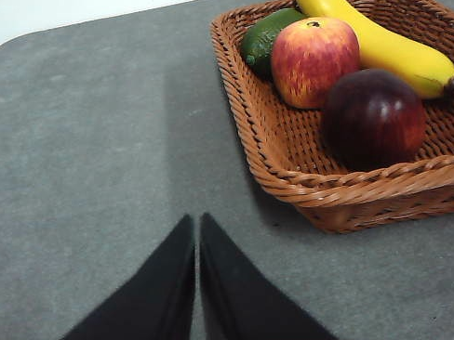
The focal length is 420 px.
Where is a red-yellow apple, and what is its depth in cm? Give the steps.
Position in the image: (315, 49)
Edge pixels: (278, 91), (346, 23)
Size in pixels = √((346 - 278)² + (91 - 23)²) = 96 px
Physical size ≈ 7.3 cm
Distance = focal length × physical size / size in pixels = 420 × 7.3 / 96 = 31.9 cm
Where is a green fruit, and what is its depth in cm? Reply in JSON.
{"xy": [260, 36], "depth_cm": 38.3}
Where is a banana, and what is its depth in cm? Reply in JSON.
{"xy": [431, 73], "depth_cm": 30.5}
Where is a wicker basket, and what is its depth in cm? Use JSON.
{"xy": [444, 180], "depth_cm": 20.0}
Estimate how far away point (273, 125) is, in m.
0.335
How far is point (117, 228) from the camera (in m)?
0.292
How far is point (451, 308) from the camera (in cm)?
20.6
